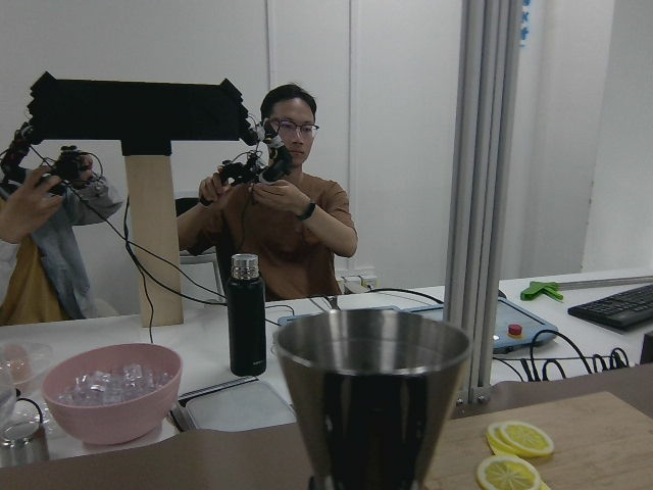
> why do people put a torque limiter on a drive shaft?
It slips or disconnects under overload so the drivetrain doesn't get damaged.
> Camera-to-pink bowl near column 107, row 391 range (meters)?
0.702 meters.
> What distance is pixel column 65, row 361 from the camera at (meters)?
0.750 meters.
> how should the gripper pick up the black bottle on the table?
Around the body, keeping it upright
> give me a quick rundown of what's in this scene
A white table holds a pink bowl of clear ice-like cubes, a black bottle, cables and a keyboard, with a metal cup close to the camera and lemon slices on a wooden board. Behind the table, a man in glasses and a brown shirt is holding a black device with wires. Another person is partly visible at the left edge, also holding a device.
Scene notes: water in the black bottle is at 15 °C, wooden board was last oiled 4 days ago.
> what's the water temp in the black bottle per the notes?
The water in the black bottle is at 15 °C.
